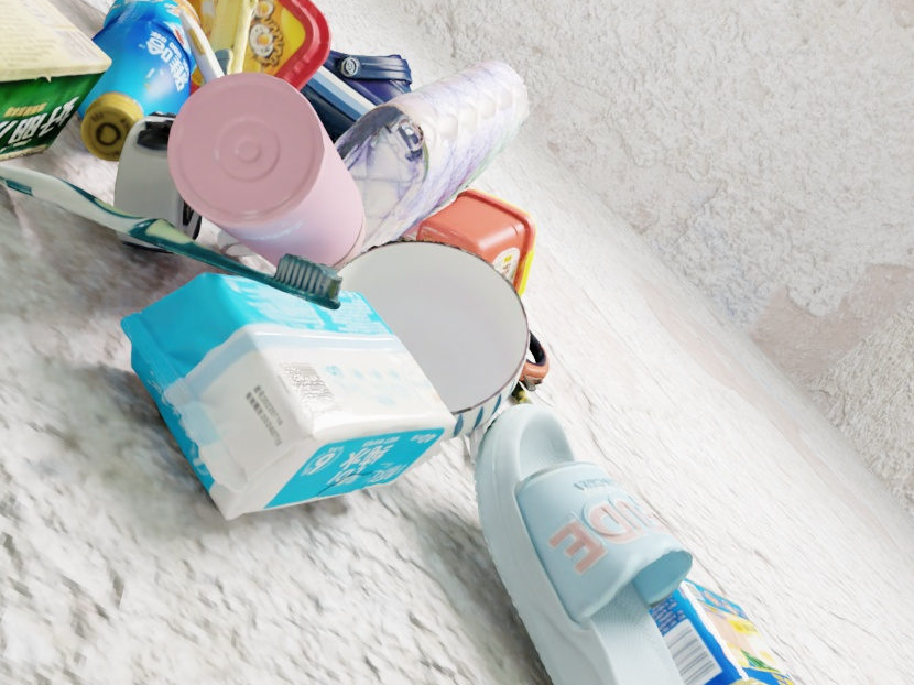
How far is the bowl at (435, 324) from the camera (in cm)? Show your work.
Edges: (378, 246), (500, 409)
True size across the view ≈ 11.3 cm
Size in pixels = sqrt((500 - 378)^2 + (409 - 246)^2) = 204 px
Focal length ≈ 1010 px
Depth = focal length * true size / size in pixels = 1010 * 11.3 / 204 = 55.9 cm
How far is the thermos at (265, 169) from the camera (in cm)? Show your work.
Edges: (170, 174), (351, 174)
True size across the view ≈ 9.1 cm
Size in pixels = 351 - 170 = 181 px
Depth = focal length * true size / size in pixels = 1010 * 9.1 / 181 = 50.8 cm
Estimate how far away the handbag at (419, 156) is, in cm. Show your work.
Edges: (359, 192), (523, 80)
True size across the view ≈ 14.7 cm
Size in pixels = sqrt((523 - 359)^2 + (192 - 80)^2) = 199 px
Depth = focal length * true size / size in pixels = 1010 * 14.7 / 199 = 74.6 cm
